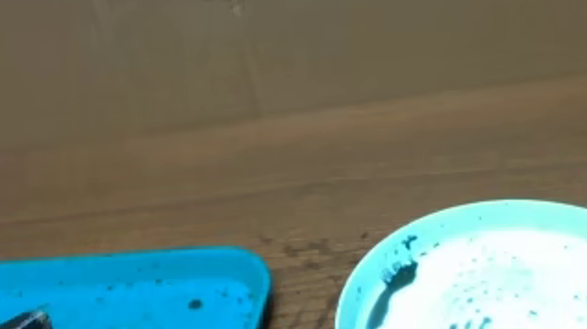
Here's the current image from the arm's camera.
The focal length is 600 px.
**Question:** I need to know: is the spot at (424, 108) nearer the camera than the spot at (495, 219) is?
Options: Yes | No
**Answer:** No

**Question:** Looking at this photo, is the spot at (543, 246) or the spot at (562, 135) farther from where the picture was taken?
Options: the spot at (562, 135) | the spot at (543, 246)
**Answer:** the spot at (562, 135)

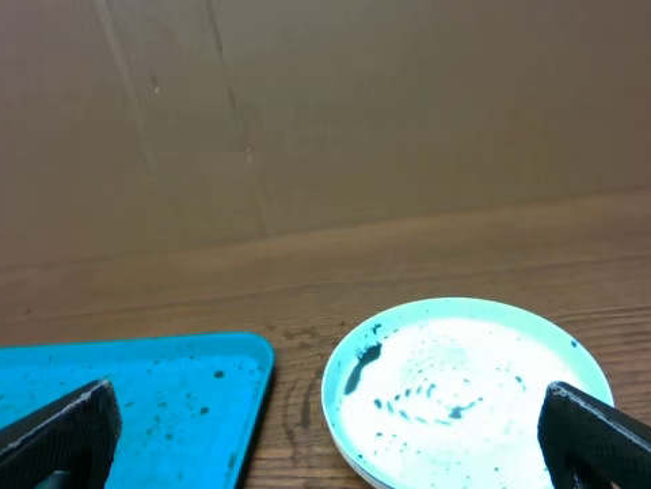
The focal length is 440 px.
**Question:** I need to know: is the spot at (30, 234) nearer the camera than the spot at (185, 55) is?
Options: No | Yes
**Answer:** No

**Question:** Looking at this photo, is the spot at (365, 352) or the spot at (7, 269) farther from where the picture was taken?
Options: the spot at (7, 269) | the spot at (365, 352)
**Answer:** the spot at (7, 269)

